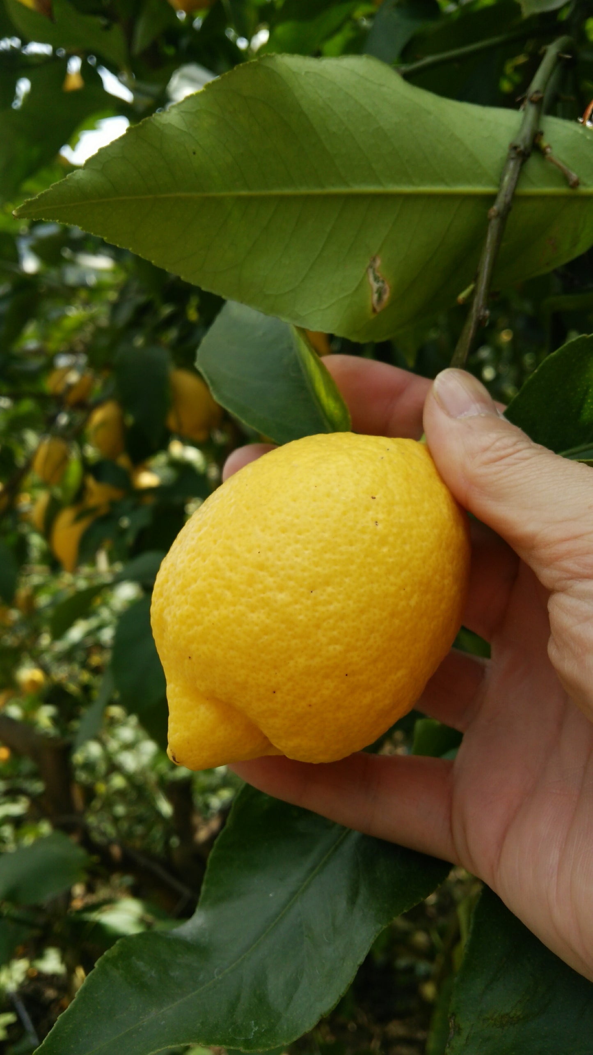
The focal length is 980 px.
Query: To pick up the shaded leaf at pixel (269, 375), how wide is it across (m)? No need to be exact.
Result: Approx. 0.03 m
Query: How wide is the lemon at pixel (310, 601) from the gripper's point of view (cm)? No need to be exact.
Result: Approx. 6 cm
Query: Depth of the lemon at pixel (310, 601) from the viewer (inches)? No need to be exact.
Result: Approx. 8 in
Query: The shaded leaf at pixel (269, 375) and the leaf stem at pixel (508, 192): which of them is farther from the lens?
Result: The shaded leaf
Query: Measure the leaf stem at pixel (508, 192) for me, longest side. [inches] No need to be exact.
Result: Approx. 3 in
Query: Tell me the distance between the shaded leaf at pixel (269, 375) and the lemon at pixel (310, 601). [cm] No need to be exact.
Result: Approx. 9 cm
